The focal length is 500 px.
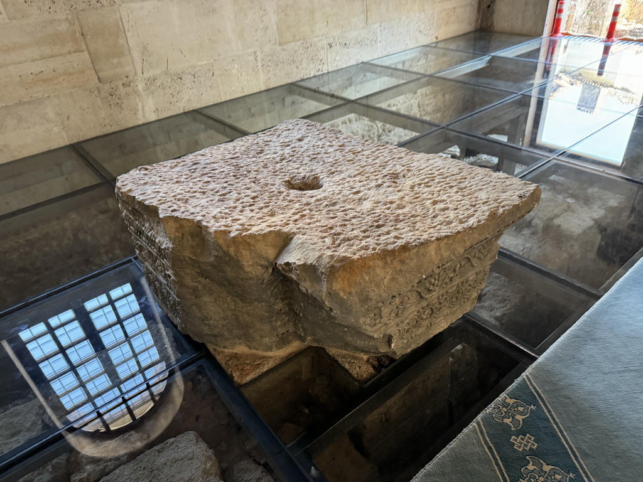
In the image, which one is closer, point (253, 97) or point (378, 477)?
point (378, 477)

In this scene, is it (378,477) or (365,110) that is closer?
(378,477)

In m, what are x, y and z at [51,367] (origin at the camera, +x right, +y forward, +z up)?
(-1.08, 2.00, -0.51)

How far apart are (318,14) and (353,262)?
4155 mm

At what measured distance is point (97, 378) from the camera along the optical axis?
1.93 meters

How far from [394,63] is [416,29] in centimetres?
83

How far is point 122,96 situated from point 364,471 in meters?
3.54

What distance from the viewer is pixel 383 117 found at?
13.0ft

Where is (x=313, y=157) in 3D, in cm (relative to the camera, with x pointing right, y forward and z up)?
(-3, 202, 34)

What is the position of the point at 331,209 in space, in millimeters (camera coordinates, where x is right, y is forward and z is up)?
(32, 1656, 105)

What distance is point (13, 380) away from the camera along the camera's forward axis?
1.97 m

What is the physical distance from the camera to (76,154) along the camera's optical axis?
3795 mm

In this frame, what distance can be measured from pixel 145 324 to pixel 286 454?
0.90 metres

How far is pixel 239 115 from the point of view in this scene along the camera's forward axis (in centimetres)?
424

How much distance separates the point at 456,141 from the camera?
139 inches

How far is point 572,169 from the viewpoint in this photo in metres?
3.14

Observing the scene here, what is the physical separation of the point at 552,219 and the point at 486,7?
4999 mm

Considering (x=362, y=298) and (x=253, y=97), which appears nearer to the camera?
(x=362, y=298)

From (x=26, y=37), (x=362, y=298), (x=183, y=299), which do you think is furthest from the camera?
(x=26, y=37)

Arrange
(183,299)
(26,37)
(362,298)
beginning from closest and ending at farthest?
1. (362,298)
2. (183,299)
3. (26,37)

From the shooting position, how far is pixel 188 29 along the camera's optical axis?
4.13 meters

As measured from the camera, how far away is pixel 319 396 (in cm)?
191

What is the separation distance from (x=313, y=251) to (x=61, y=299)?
1517 millimetres
